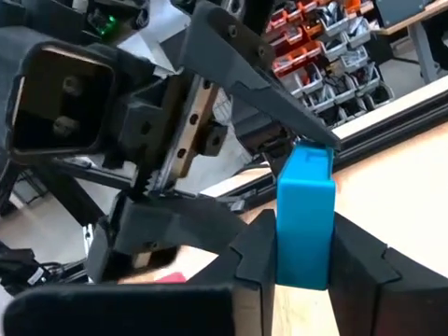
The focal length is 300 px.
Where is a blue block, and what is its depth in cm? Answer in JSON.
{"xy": [306, 189], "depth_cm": 8.0}
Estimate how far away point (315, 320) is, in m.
0.284
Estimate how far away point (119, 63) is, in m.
0.138
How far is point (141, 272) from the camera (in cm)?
17.5
